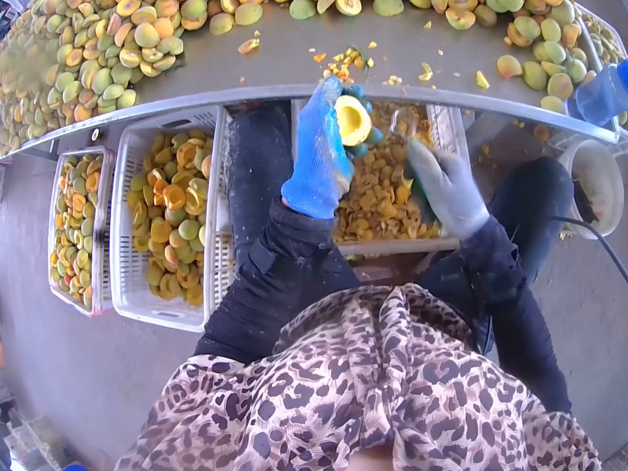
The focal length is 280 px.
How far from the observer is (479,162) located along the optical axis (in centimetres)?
72.6

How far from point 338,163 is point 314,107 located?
0.192 feet

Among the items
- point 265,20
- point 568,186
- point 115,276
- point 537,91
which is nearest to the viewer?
point 568,186

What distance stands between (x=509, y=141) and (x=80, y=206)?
4.477 feet

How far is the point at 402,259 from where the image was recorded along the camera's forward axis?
74.9 cm

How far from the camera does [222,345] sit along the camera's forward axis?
27.1cm

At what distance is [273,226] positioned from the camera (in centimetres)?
27.5

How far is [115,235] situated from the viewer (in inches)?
24.47

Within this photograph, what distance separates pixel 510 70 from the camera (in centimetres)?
33.6

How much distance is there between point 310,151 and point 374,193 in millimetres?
425

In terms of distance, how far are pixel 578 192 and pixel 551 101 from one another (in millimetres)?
410

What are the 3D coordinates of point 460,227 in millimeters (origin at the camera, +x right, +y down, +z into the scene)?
(145, -6, 254)

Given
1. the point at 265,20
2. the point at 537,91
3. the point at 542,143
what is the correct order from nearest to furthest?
the point at 537,91, the point at 265,20, the point at 542,143

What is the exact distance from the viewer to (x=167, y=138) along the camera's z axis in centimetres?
65.9

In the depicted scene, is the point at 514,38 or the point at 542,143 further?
the point at 542,143

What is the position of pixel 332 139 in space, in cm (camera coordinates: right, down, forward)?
(1.7, -8.9, 25.1)

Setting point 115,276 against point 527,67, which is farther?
point 115,276

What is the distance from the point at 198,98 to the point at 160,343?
3.037 feet

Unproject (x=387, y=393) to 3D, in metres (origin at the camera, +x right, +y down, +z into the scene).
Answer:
(0.047, 0.103, 0.158)

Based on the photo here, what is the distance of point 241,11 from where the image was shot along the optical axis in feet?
1.388

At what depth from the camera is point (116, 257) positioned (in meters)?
0.621

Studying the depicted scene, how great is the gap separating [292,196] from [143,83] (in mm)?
542
